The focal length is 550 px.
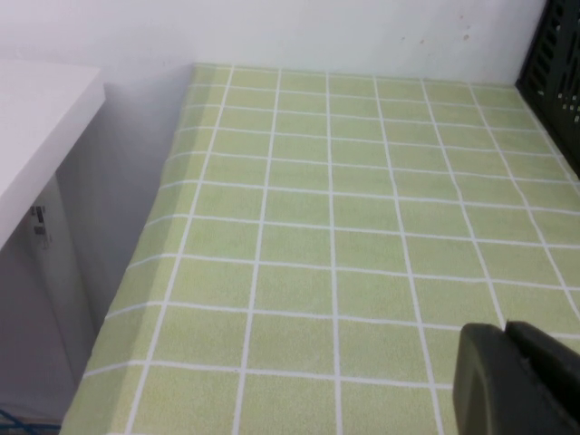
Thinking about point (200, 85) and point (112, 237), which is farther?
point (112, 237)

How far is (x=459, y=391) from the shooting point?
0.116m

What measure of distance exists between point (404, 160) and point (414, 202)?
60 mm

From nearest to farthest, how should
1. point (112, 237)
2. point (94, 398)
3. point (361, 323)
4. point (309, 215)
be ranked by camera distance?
point (94, 398) < point (361, 323) < point (309, 215) < point (112, 237)

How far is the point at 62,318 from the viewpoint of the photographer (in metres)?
0.721

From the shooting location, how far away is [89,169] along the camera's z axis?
26.35 inches

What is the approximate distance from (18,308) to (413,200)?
1.901ft

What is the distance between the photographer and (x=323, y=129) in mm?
495

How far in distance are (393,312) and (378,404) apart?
0.065 meters

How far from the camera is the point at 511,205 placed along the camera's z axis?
1.376 ft

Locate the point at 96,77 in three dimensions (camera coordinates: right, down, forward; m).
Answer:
(-0.198, -0.148, 0.563)

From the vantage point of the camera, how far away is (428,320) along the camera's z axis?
1.042ft

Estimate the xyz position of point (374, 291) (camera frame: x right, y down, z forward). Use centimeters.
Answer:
(5.0, 4.1, 33.2)

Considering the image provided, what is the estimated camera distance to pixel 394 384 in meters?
0.280

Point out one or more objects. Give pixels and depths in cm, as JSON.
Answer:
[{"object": "white cabinet", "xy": [35, 136], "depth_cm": 45.3}, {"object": "holder", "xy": [555, 63], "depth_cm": 51.8}]

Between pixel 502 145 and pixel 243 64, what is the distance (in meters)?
0.276

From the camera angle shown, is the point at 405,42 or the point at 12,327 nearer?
the point at 405,42

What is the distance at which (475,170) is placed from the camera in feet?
1.493
